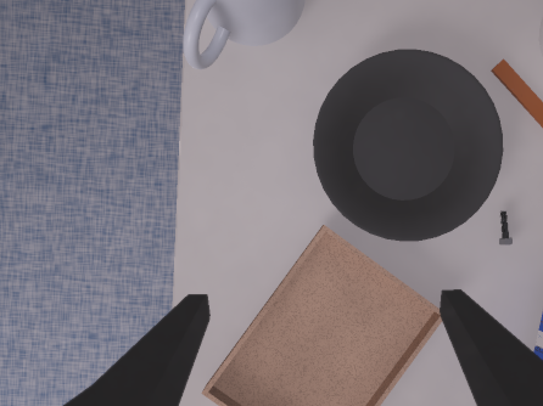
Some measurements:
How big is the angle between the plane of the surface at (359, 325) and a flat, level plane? Around 0°
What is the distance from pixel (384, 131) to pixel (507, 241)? Around 13.2 centimetres
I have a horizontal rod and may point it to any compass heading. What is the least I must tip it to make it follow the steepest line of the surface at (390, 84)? Around 28°
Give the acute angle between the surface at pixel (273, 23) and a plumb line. Around 2°
